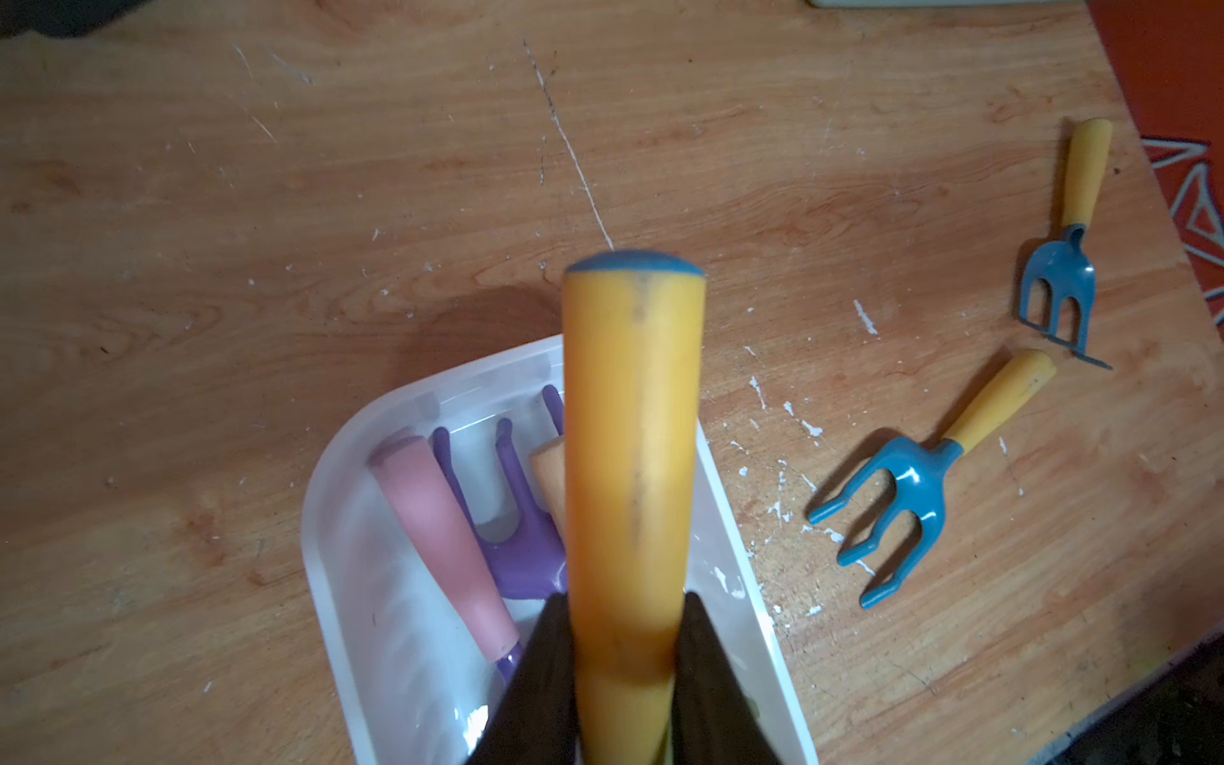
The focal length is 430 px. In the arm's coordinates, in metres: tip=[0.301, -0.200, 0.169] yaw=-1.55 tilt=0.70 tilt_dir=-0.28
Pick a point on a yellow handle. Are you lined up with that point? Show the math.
Yellow handle: at (1030, 370)
Going straight down, the gripper lands at: (619, 612)
Gap right in the picture ≈ 0.334 m
Gap up in the picture ≈ 0.089 m
Picture right, in the arm's axes = (cos(yaw), sin(yaw)) = (cos(-1.55), sin(-1.55)) = (0.021, -1.000)
Picture up, in the arm's axes = (-sin(yaw), cos(yaw)) = (1.000, 0.021)
Move = gap right × picture right + gap up × picture up = 0.334 × (0.021, -1.000) + 0.089 × (1.000, 0.021) = (0.096, -0.332) m
Target = tip + move = (0.301, -0.200) + (0.096, -0.332) = (0.397, -0.532) m
Length of the move = √(0.096² + (-0.332)²) = 0.346 m
Lined up (within 0.02 m)? 0.346 ≥ 0.02, so no
